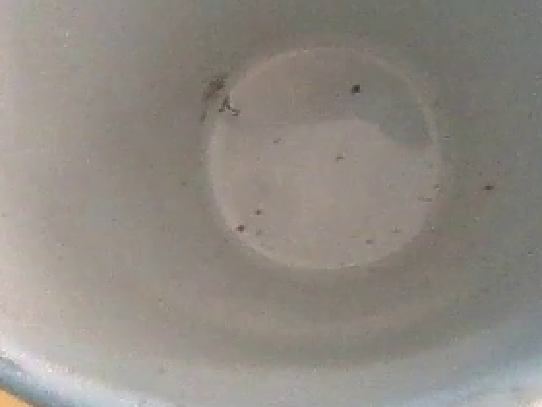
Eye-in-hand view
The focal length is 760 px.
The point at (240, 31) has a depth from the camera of 11.2 cm.
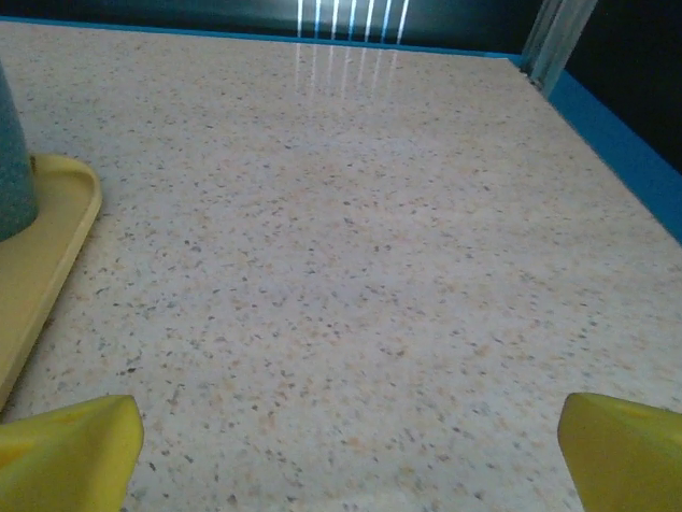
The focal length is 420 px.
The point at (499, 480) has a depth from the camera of 15.2 cm.
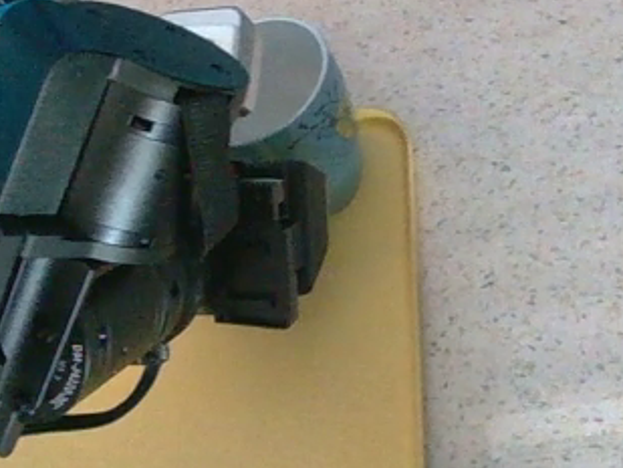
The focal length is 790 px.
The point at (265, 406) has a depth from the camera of 42.7 cm.
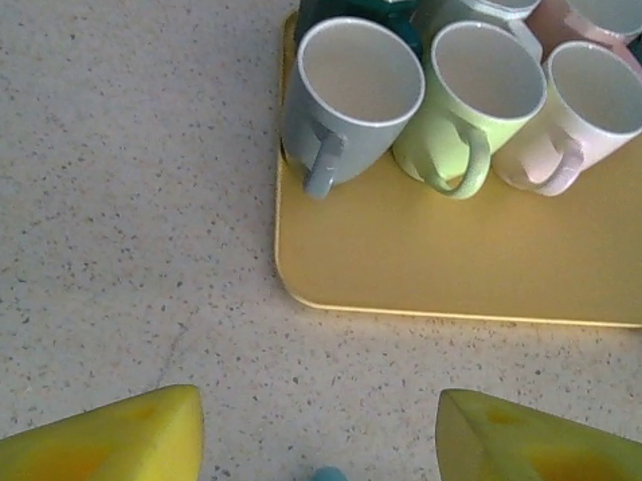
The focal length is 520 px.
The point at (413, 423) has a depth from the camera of 34.1 cm.
